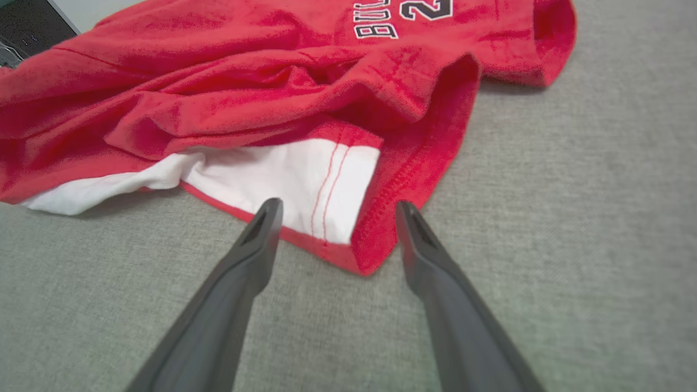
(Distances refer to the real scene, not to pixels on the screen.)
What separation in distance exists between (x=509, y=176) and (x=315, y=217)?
0.074 metres

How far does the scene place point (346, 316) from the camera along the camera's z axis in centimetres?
9.5

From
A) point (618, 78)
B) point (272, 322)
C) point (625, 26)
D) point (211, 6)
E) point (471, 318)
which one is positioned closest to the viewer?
point (471, 318)

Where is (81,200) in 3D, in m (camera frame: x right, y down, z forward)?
(-0.146, 0.003, 0.150)

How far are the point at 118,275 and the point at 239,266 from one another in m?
0.094

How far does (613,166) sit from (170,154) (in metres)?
0.196

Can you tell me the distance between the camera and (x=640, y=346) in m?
0.074

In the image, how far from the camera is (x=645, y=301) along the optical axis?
0.079 m

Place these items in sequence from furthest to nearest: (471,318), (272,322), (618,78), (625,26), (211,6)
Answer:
(211,6)
(625,26)
(618,78)
(272,322)
(471,318)

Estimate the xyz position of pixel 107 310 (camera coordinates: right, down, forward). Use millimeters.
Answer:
(-102, 49, 118)

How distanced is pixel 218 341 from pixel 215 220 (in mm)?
80

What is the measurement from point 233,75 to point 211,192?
0.063 metres

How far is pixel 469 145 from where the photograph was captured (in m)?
0.122

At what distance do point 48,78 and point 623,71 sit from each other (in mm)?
296

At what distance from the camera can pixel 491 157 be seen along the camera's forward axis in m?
0.116

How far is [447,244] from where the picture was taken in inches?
3.95

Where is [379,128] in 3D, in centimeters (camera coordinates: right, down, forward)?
(1.3, -3.0, 12.6)

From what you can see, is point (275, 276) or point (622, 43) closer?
point (275, 276)

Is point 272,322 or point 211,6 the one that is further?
point 211,6

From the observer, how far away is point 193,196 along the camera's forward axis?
14.8cm

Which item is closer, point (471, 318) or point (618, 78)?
point (471, 318)

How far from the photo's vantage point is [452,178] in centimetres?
11.5

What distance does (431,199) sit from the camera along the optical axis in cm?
11.2
